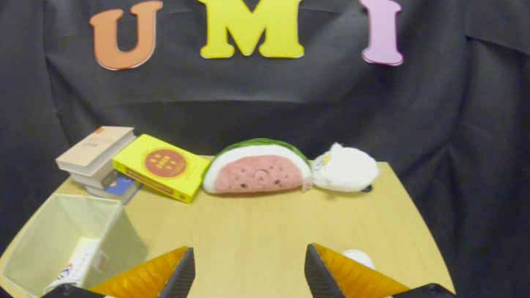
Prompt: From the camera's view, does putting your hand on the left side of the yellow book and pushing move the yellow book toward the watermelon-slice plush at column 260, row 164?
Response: yes

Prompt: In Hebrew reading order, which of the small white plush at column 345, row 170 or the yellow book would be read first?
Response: the small white plush

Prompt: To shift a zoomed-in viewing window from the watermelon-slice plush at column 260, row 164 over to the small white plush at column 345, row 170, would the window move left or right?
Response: right

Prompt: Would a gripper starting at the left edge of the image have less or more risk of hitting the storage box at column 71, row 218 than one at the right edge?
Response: more

